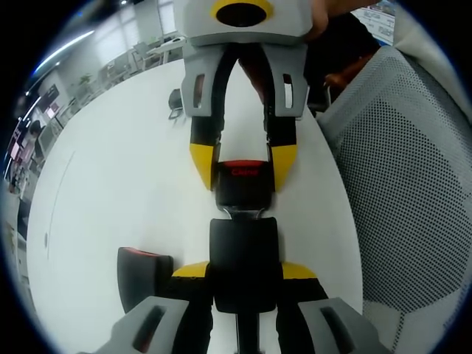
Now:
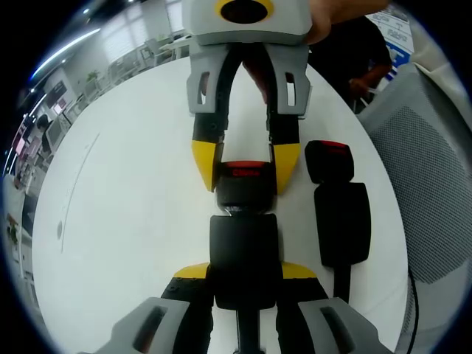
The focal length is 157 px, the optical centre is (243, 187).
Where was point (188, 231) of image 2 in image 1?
[114, 247]
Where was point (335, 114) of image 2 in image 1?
hidden
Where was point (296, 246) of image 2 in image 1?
hidden
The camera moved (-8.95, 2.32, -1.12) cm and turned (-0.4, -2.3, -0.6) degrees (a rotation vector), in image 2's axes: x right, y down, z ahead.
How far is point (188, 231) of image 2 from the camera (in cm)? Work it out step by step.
Match in image 1: (114, 247)
Lens distortion: too large to triangulate
Estimated depth ≈ 14.1 cm
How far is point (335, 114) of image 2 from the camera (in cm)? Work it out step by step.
Match in image 1: hidden, so can't triangulate
Estimated depth ≈ 21.5 cm
